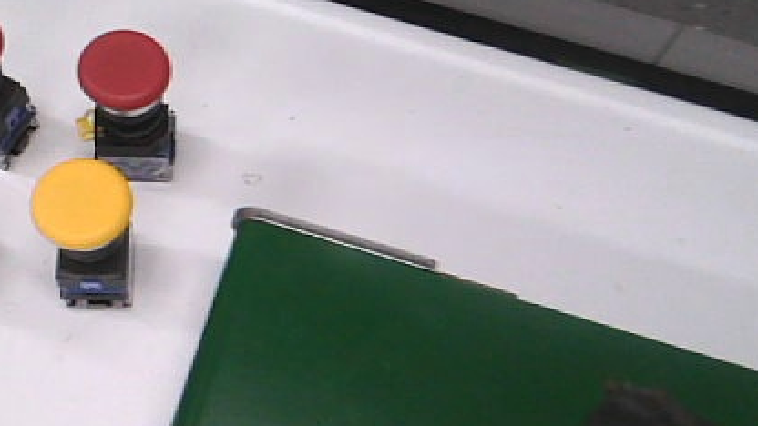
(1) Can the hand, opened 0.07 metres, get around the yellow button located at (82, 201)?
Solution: yes
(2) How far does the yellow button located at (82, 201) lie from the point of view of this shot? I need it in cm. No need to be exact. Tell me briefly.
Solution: The yellow button located at (82, 201) is at a depth of 33 centimetres.
